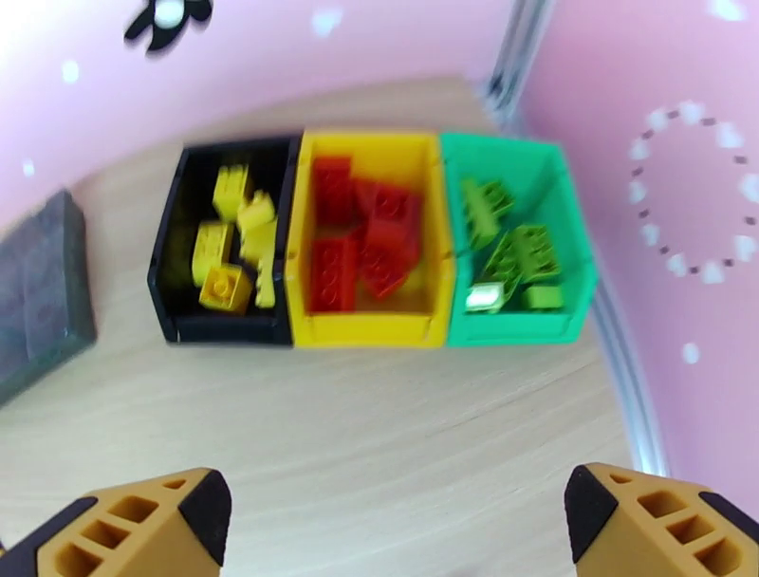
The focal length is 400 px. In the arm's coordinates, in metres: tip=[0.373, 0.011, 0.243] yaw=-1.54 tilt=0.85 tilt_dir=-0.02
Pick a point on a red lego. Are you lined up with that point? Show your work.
Red lego: pixel (333, 189)
Spot straight below the gripper: (380, 463)
Offset right in the picture ≈ -0.044 m
Offset up in the picture ≈ 0.231 m
Picture right, in the arm's axes = (cos(yaw), sin(yaw)) = (cos(-1.54), sin(-1.54)) = (0.031, -1.000)
Picture up, in the arm's axes = (-sin(yaw), cos(yaw)) = (1.000, 0.031)
Move = offset right × picture right + offset up × picture up = -0.044 × (0.031, -1.000) + 0.231 × (1.000, 0.031) = (0.230, 0.051) m
Goal = tip + move = (0.373, 0.011) + (0.230, 0.051) = (0.603, 0.062) m
Length of the move = √(0.230² + 0.051²) = 0.236 m
Lined up (within 0.02 m)? 0.236 ≥ 0.02, so no
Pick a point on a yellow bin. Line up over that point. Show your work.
Yellow bin: pixel (412, 317)
Spot straight below the gripper: (380, 463)
Offset right in the picture ≈ 0.023 m
Offset up in the picture ≈ 0.112 m
Picture right, in the arm's axes = (cos(yaw), sin(yaw)) = (cos(-1.54), sin(-1.54)) = (0.031, -1.000)
Picture up, in the arm's axes = (-sin(yaw), cos(yaw)) = (1.000, 0.031)
Move = offset right × picture right + offset up × picture up = 0.023 × (0.031, -1.000) + 0.112 × (1.000, 0.031) = (0.113, -0.020) m
Goal = tip + move = (0.373, 0.011) + (0.113, -0.020) = (0.486, -0.009) m
Length of the move = √(0.113² + (-0.020)²) = 0.115 m
Already lined up (within 0.02 m)? 0.115 ≥ 0.02, so no
